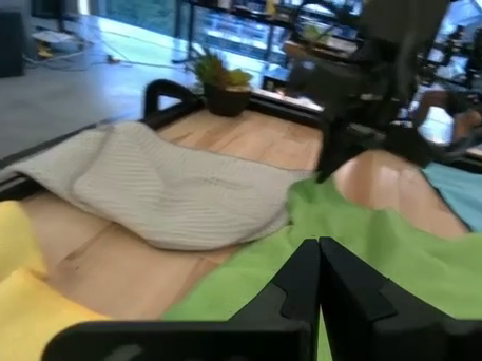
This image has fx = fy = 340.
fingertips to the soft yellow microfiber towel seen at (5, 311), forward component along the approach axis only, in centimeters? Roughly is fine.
Approximately 9 cm.

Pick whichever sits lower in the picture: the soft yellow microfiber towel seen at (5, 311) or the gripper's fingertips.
The soft yellow microfiber towel seen at (5, 311).

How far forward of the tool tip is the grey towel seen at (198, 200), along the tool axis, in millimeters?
Approximately 271 mm.

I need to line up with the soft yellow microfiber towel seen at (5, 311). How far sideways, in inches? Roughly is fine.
Left 8 in.

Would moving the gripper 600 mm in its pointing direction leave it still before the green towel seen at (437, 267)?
No.

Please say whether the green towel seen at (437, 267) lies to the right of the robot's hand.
Yes.

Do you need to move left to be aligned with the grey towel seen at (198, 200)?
Yes.

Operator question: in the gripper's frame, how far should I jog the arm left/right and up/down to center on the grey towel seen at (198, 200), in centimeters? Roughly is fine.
Left 11 cm, down 9 cm.

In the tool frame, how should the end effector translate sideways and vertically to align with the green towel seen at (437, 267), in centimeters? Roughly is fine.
Right 16 cm, down 16 cm.

